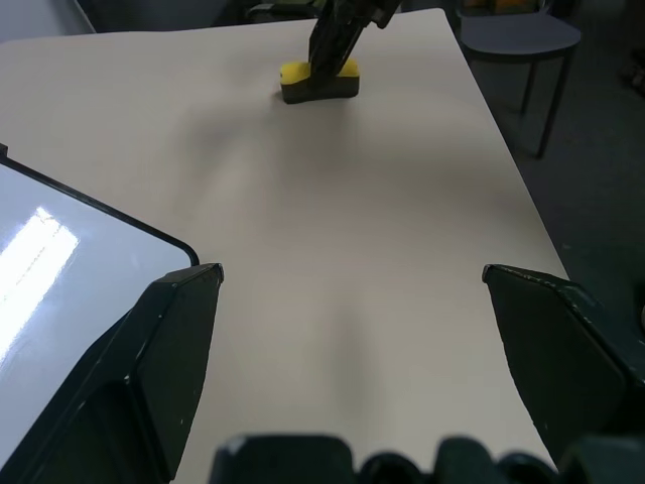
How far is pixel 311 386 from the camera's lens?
18.0 centimetres

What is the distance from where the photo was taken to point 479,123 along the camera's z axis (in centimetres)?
32.3

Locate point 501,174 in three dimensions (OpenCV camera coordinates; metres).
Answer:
(0.125, -0.048, 0.278)

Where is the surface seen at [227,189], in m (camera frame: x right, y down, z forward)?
(-0.068, -0.038, 0.283)

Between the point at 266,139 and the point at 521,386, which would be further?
the point at 266,139

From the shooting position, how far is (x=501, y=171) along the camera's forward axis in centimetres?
28.1

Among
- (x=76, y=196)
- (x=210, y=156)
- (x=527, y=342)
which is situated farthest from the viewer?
(x=210, y=156)

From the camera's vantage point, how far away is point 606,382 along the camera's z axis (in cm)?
6.1

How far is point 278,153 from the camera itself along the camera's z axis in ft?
1.015

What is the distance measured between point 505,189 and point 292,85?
21.0 cm

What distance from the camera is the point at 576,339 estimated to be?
0.067 m

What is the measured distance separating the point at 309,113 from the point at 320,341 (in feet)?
0.730

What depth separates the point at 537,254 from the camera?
228 millimetres

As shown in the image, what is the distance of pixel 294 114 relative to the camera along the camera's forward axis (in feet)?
1.143

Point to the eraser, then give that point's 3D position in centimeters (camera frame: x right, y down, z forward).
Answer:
(317, 82), at (-0.5, -14.8, 36.5)

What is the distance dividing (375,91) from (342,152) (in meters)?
0.096

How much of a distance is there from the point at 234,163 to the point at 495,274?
243mm

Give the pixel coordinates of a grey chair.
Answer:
[514, 34]

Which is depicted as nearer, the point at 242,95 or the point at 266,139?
the point at 266,139
